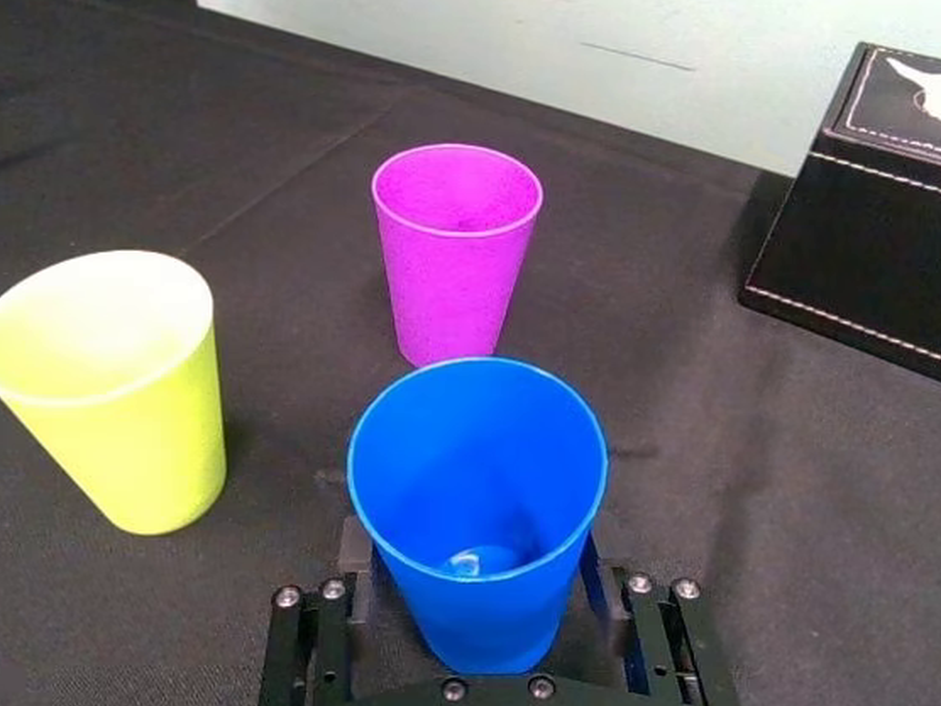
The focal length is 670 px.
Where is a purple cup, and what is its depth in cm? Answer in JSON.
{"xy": [456, 204], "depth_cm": 28.9}
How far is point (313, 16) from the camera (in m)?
0.877
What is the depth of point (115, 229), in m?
0.357
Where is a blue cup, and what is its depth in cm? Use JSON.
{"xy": [478, 457], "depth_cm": 18.6}
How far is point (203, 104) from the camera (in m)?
0.465
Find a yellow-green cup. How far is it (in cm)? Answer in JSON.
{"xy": [99, 351], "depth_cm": 21.6}
